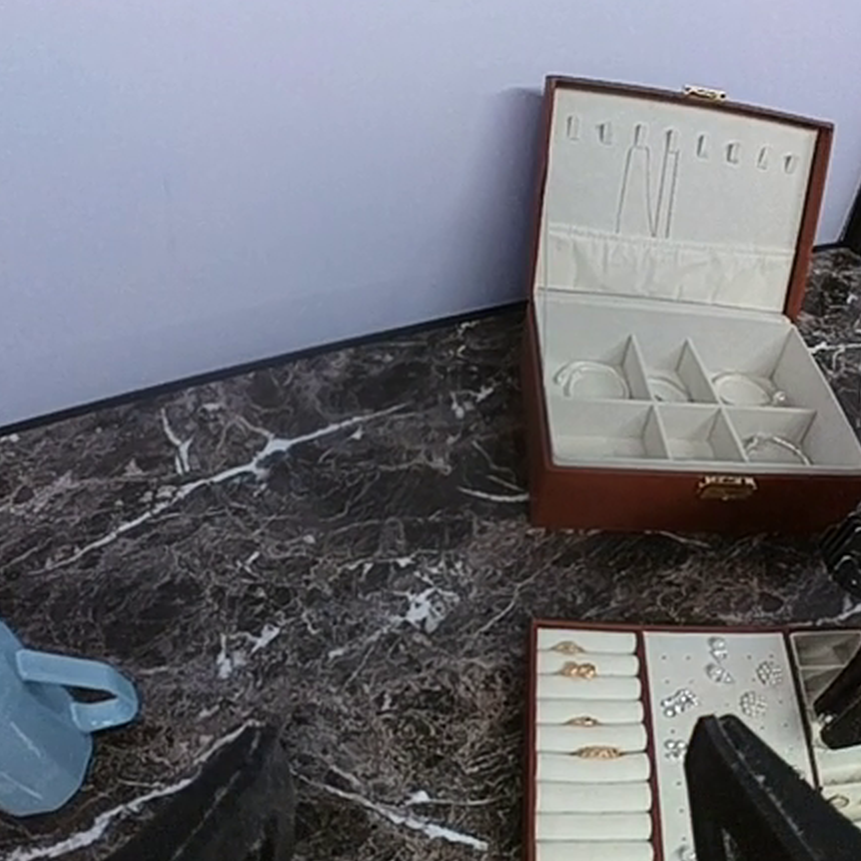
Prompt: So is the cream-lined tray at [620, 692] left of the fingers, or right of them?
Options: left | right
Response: right

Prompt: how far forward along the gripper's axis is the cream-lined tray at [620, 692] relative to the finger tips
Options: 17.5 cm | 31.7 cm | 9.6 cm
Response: 17.5 cm

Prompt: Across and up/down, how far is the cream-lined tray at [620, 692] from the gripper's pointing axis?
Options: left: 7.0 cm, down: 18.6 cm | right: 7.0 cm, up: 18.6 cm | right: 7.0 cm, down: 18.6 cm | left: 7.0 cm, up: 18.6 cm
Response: right: 7.0 cm, down: 18.6 cm

